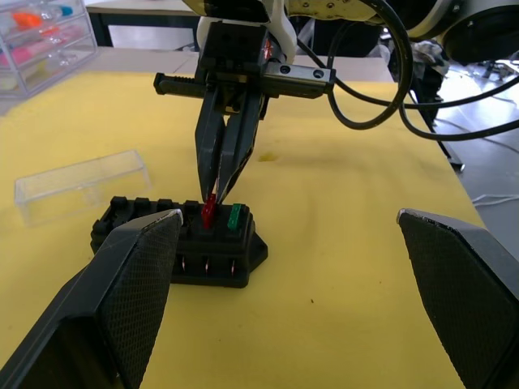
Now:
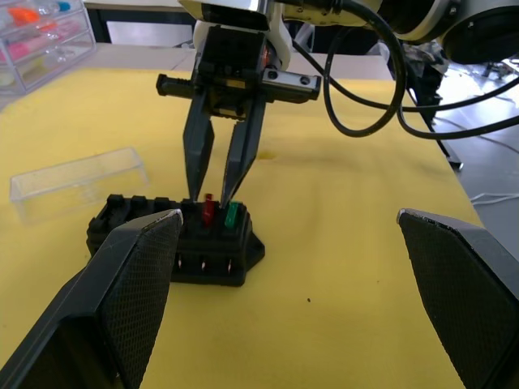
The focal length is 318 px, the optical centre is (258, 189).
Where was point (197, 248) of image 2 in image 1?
[200, 249]
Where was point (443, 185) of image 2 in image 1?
[445, 186]
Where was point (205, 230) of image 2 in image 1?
[208, 231]
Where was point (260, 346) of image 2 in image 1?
[264, 347]
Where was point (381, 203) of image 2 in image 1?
[383, 204]
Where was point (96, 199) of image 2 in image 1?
[99, 201]
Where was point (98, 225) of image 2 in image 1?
[102, 227]
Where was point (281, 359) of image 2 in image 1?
[285, 360]
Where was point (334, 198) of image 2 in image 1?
[336, 199]
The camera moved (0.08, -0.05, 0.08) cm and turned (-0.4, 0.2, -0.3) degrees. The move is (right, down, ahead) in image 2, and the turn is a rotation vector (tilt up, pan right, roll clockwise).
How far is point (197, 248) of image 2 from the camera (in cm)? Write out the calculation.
Same point in image 1: (200, 249)
Lens distortion: small
Corrected for the turn = (200, 249) rotated by (0.4, -0.2, 0.3) degrees = (199, 246)
Shift in x = 199 - 197 = 2 px, too small to triangulate
Depth: about 16.6 cm
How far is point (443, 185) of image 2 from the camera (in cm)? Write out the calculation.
Same point in image 1: (445, 186)
Lens distortion: small
Corrected for the turn = (445, 186) rotated by (0.4, -0.2, 0.3) degrees = (444, 185)
Shift in x = 444 - 443 = 1 px, too small to triangulate
Depth: about 25.8 cm
